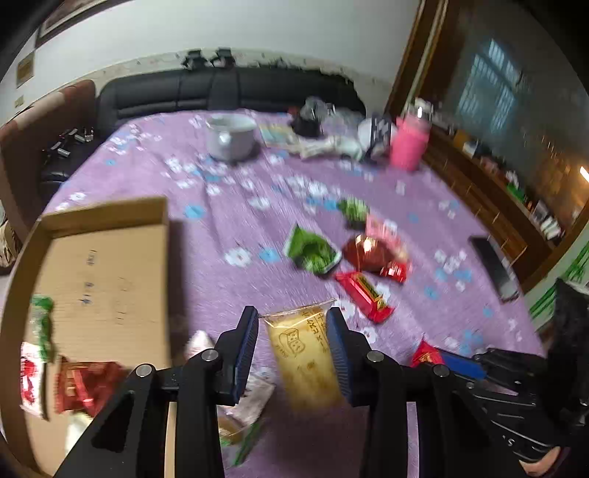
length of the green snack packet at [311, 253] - 5.6 cm
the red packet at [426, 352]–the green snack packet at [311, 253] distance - 14.3 cm
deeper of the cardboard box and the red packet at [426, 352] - The cardboard box
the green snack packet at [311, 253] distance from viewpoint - 22.7 cm
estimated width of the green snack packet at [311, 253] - 3.8 cm
